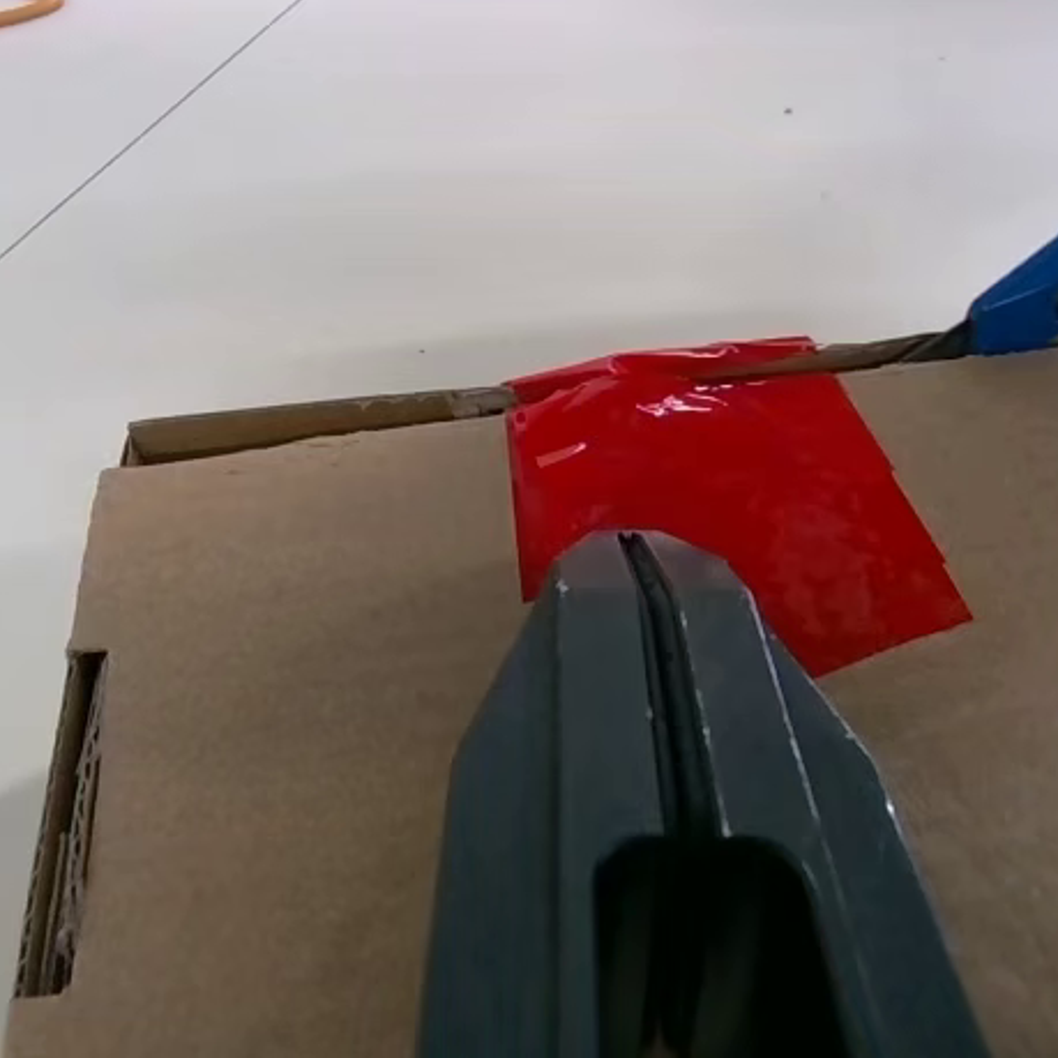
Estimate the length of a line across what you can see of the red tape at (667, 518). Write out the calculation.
Actual size ≈ 5.3 cm
Opposite edges: (516, 534), (904, 495)
Size in pixels = √((904 - 516)² + (534 - 495)²) = 390 px
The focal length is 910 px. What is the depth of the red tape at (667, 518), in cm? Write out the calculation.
Depth = focal length × actual size / size in pixels = 910 × 5.3 / 390 = 12.4 cm
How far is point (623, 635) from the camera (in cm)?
7.1
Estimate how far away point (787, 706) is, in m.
0.066
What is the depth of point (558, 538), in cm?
11.3
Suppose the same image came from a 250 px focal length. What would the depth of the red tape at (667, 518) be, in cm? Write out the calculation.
Depth = focal length × actual size / size in pixels = 250 × 5.3 / 390 = 3.4 cm
